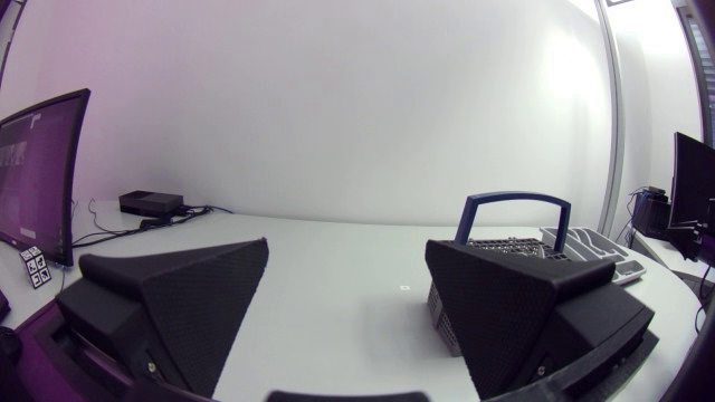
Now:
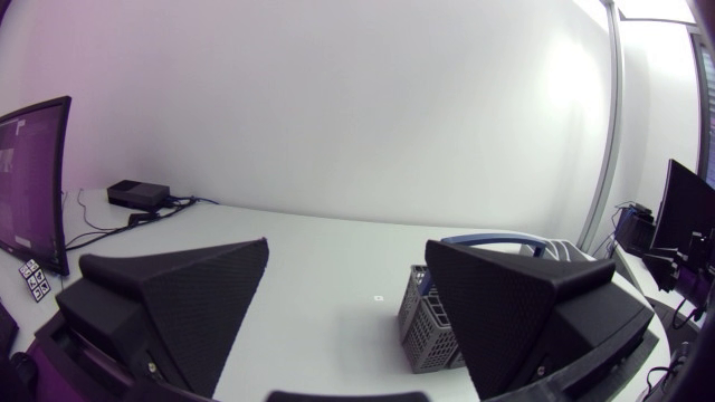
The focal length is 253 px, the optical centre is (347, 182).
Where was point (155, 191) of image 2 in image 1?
[168, 199]
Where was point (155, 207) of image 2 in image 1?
[168, 214]
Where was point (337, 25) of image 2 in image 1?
[344, 34]
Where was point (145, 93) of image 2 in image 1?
[160, 105]
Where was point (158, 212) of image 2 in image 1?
[170, 219]
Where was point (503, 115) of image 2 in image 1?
[509, 111]
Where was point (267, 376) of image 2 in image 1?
[285, 367]
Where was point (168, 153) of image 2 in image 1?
[182, 163]
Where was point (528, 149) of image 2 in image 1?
[537, 142]
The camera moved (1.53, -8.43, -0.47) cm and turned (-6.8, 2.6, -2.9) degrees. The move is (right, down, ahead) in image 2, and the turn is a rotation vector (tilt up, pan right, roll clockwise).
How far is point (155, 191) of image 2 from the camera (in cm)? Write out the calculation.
In image 1: (168, 199)
Lens distortion: too large to triangulate
Depth by eye ~ 65.7 cm
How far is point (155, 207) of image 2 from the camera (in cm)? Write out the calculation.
In image 1: (168, 214)
Lens distortion: too large to triangulate
Depth by eye ~ 64.0 cm
